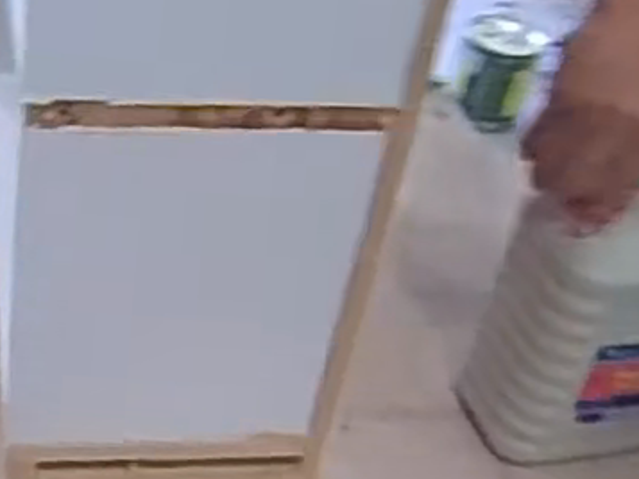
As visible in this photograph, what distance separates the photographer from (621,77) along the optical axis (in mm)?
859

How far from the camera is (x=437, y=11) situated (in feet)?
2.228

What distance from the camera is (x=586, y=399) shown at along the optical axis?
3.084ft

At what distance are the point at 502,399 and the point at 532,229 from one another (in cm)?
14.2

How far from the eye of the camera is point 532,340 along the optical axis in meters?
0.932

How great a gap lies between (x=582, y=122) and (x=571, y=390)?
8.27 inches

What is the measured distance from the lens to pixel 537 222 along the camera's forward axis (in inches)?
35.46

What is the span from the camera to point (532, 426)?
944 mm

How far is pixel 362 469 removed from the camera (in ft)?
3.138

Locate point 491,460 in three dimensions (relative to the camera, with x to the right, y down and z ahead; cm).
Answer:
(12.6, 16.7, 97.5)

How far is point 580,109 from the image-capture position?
845mm

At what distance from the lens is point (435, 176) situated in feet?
4.257

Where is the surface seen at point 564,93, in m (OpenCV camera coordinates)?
(0.158, -0.096, 0.857)

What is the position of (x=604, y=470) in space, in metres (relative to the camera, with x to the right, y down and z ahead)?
(0.213, 0.178, 1.003)
